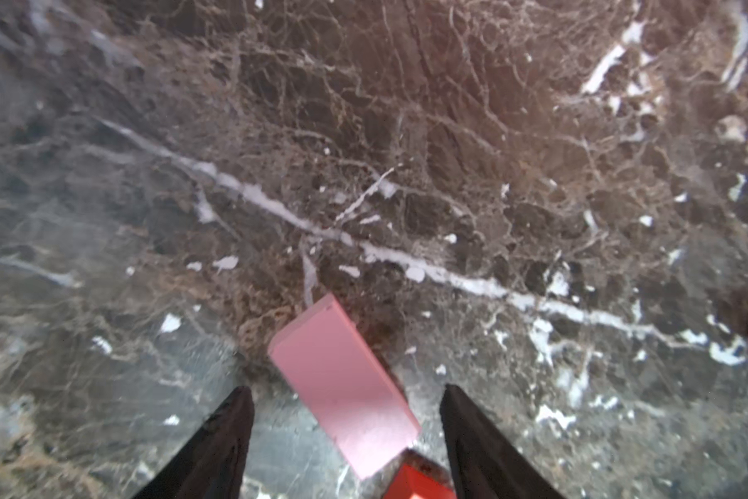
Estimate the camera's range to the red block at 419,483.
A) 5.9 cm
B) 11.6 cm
B) 11.6 cm
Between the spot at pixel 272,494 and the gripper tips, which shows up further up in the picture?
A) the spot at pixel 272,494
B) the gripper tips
B) the gripper tips
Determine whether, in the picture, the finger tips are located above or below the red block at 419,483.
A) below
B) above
B) above
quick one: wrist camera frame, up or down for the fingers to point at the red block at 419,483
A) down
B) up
A) down
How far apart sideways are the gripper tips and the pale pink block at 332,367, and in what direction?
left 0.5 cm
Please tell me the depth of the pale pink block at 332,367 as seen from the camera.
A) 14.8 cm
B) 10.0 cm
B) 10.0 cm
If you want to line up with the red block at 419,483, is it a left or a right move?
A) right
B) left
A) right
